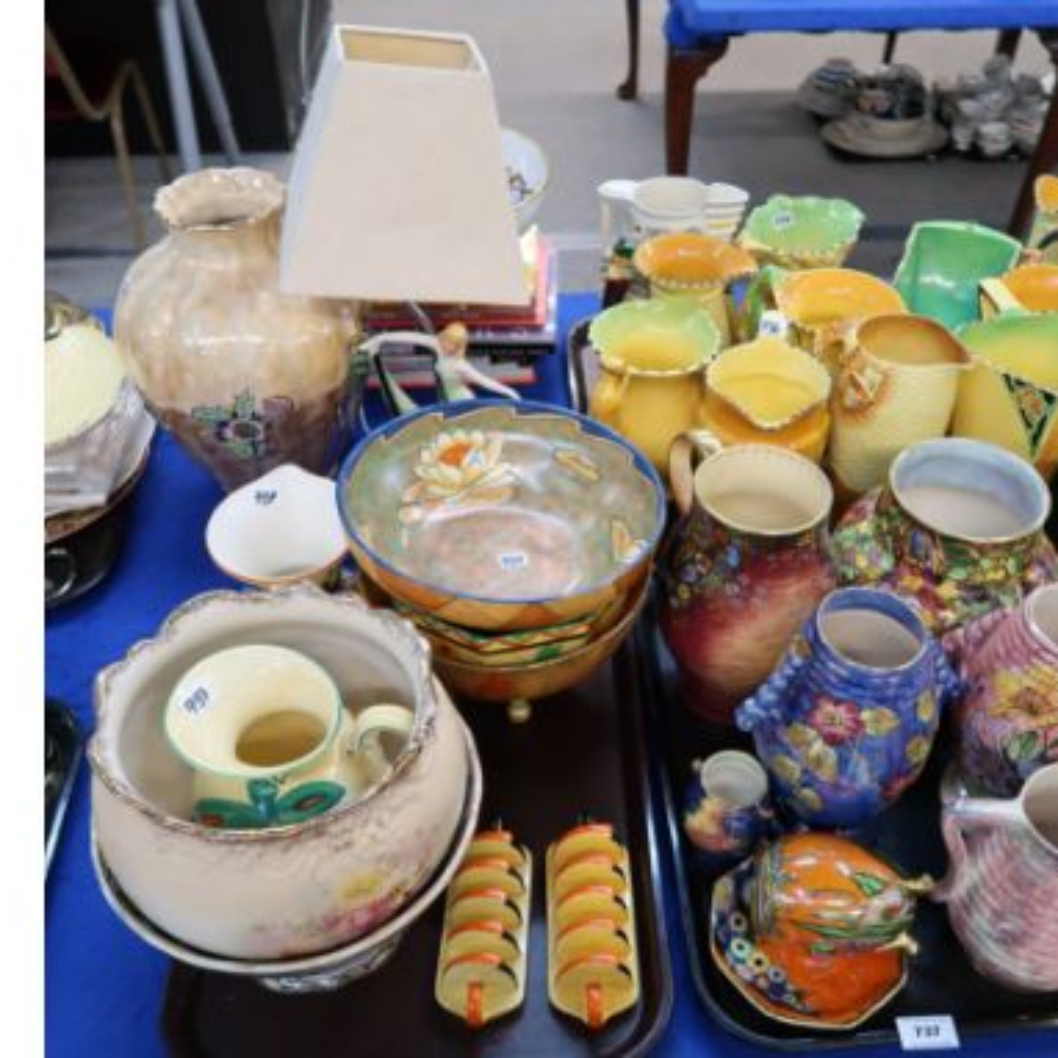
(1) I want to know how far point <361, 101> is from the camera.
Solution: Looks like 1.04 meters.
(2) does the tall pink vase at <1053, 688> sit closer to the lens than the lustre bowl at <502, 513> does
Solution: Yep.
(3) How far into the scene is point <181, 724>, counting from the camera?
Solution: It's about 0.94 meters away.
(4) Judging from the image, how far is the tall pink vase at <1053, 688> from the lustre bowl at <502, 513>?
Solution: 0.44 meters or so.
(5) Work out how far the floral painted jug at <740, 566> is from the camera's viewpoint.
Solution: It's roughly 1.10 meters from the lens.
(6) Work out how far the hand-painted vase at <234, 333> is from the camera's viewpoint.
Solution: It's about 1.23 meters away.
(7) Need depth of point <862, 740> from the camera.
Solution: I'd estimate 1.01 meters.
